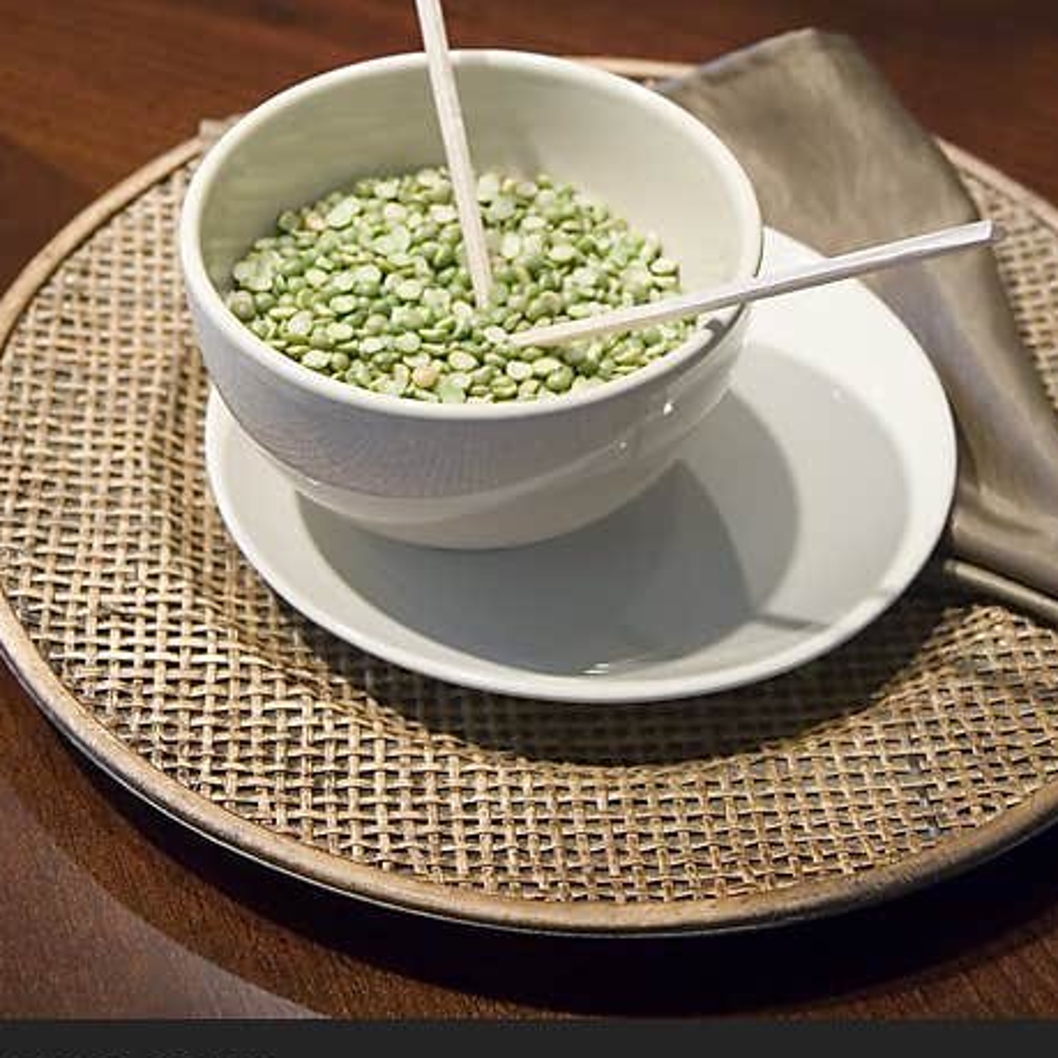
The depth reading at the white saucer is 34 in.
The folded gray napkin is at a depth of 36 in.
